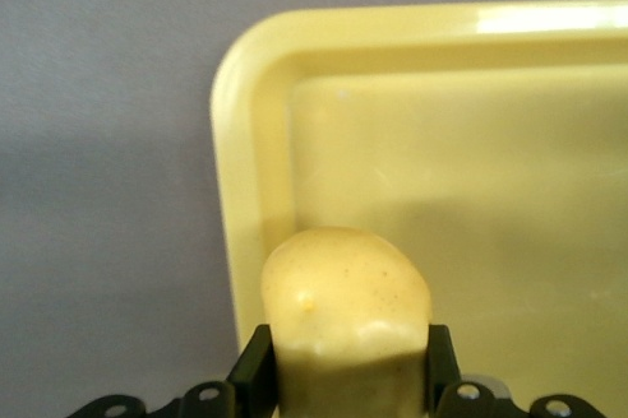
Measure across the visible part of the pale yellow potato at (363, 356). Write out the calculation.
Real span ~ 4.3 cm
Endpoints: (276, 356), (425, 356)
Apparent span = 425 - 276 = 149 px
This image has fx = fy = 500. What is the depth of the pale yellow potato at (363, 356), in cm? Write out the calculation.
Distance = focal length * real span / apparent span = 500 * 4.3 / 149 = 14.4 cm
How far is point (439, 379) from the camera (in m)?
0.127
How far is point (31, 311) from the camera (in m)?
0.224
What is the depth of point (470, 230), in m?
0.225
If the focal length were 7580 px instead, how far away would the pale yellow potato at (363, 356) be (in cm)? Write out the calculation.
Distance = focal length * real span / apparent span = 7580 * 4.3 / 149 = 218.8 cm
